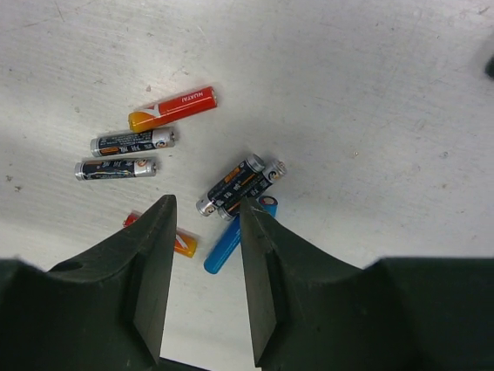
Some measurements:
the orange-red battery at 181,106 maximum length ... 4 cm
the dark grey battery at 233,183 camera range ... 17 cm
